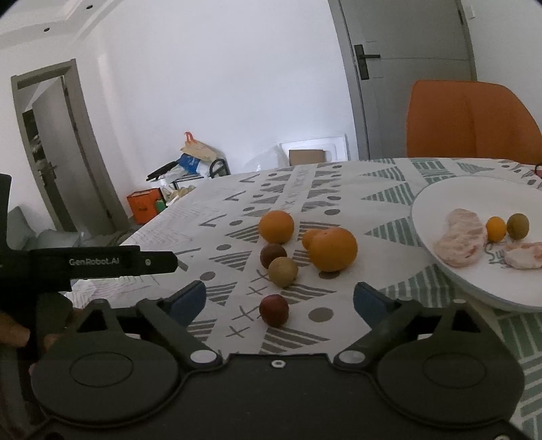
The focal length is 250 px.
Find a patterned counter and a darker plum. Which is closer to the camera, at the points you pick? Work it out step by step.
Patterned counter: pixel (339, 183), depth ≈ 37.1 cm
Darker plum: pixel (273, 256), depth ≈ 22.7 cm
Depths: 22.7 < 37.1
Closer: darker plum
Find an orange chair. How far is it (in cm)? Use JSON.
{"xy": [471, 118], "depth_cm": 51.3}
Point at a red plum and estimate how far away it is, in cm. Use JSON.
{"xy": [273, 310], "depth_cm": 17.1}
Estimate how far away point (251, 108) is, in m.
1.61
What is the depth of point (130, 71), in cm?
166.5
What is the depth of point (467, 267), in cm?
16.4
